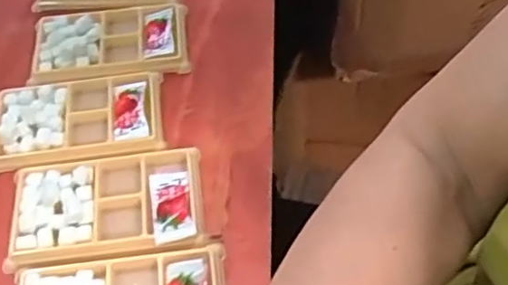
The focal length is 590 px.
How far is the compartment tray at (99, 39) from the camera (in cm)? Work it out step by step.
Opposite edges: (33, 48), (186, 38)
Actual span ≈ 13.5 cm
Apparent span = √((186 - 33)² + (48 - 38)²) = 153 px
Distance = focal length · actual span / apparent span = 590 · 13.5 / 153 = 52.1 cm
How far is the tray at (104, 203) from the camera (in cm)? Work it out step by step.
Opposite edges: (11, 223), (201, 195)
Actual span ≈ 13.7 cm
Apparent span = √((201 - 11)² + (223 - 195)²) = 192 px
Distance = focal length · actual span / apparent span = 590 · 13.7 / 192 = 42.1 cm
